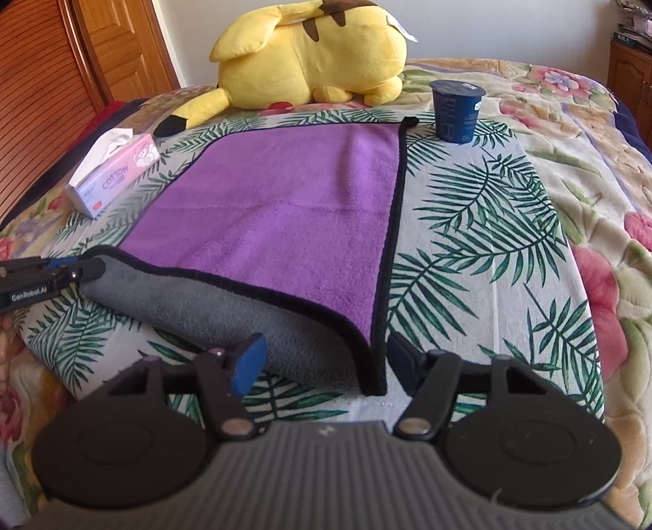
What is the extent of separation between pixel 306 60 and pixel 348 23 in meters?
0.107

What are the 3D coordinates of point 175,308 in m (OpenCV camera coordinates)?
(-0.104, 0.027, 0.184)

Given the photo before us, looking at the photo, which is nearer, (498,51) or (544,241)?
(544,241)

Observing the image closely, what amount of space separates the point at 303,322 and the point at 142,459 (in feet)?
0.413

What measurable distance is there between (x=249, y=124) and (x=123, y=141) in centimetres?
21.1

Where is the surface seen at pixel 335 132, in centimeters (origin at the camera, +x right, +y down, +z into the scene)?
(0.8, -17.1, 35.4)

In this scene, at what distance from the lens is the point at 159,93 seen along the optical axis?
1368 millimetres

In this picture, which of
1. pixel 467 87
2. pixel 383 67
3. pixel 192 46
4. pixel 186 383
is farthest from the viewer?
pixel 192 46

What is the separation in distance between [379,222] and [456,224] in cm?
6.3

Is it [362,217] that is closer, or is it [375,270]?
[375,270]

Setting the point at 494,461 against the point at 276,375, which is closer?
the point at 494,461

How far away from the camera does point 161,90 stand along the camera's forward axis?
137.0 centimetres

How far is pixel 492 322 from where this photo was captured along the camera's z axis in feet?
0.546

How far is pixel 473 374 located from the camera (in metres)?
0.079

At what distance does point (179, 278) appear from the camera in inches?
8.17

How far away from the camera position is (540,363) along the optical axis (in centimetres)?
14.2

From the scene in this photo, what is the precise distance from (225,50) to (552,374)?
631 mm

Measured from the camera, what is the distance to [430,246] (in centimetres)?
21.5

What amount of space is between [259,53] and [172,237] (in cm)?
40.6

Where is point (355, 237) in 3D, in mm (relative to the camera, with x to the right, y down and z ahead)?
(21, -23, 226)

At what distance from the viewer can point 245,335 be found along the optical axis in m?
0.165

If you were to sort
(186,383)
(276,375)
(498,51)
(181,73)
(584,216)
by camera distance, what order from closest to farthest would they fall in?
(186,383) < (276,375) < (584,216) < (498,51) < (181,73)

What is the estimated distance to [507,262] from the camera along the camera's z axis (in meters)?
0.194
